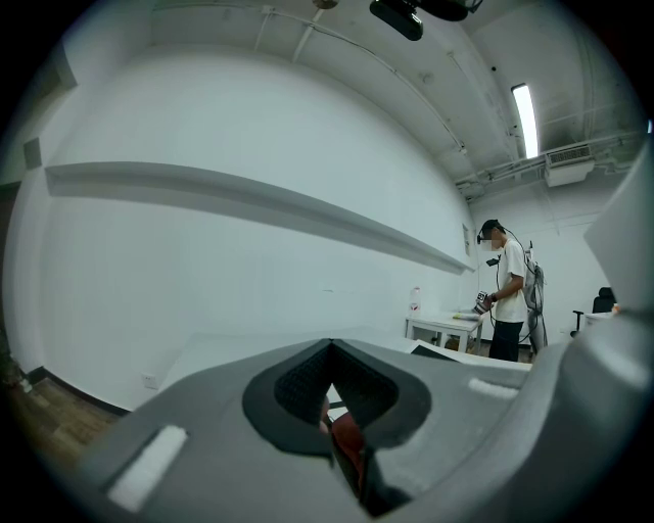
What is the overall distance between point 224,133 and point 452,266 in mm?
2836

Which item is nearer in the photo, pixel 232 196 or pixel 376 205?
pixel 232 196

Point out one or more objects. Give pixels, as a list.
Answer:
- person (507, 292)

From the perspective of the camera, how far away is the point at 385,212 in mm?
1048

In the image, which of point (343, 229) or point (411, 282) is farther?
point (411, 282)

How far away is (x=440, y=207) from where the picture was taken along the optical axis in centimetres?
161.7

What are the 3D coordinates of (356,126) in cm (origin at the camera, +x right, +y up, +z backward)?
(22.5, 112.6, -102.1)

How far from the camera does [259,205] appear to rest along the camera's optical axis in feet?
2.541

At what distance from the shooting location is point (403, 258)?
132.1 centimetres

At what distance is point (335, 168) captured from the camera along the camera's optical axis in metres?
0.871

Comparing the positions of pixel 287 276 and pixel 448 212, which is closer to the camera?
pixel 287 276

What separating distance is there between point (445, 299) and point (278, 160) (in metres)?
2.331

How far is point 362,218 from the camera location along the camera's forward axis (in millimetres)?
955

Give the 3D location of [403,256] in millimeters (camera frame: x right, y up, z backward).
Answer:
(676, 47, -1324)

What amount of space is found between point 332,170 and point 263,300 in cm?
85.2

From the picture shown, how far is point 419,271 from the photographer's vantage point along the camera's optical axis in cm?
144.8

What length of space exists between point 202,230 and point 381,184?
1.195 metres

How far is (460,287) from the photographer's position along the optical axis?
209.8 cm
